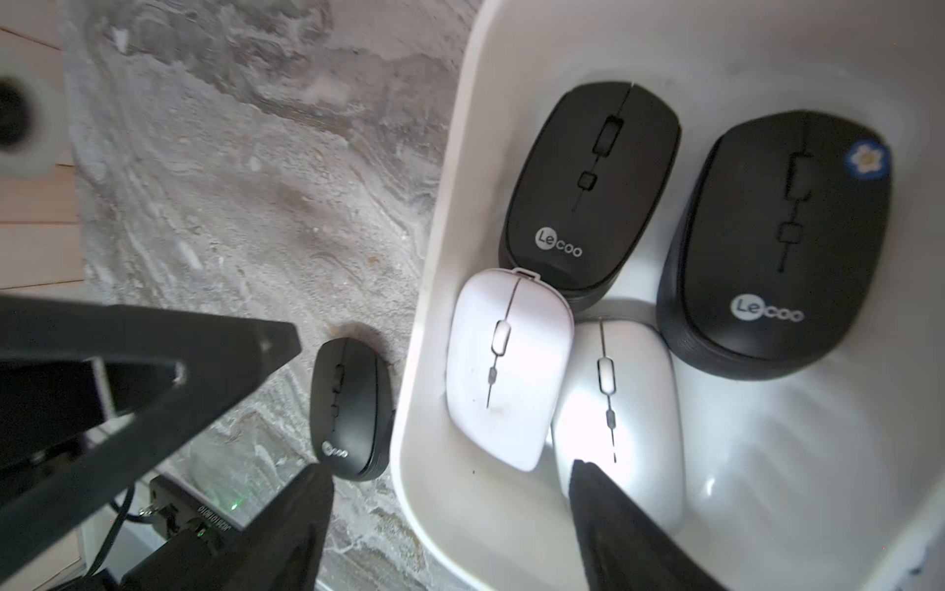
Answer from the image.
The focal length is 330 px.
(1) If things can only be pushed rightward in the camera's view, which of the black mouse at <350, 409> or the white mouse at <506, 368> should be pushed to widen the gap between them?
Options: the white mouse | the black mouse
Solution: the white mouse
(2) If the gripper closed right now aiming at the black mouse at <350, 409>, on which side of the black mouse at <350, 409>, from the camera's view, would the gripper close, right or left?
Options: left | right
Solution: right
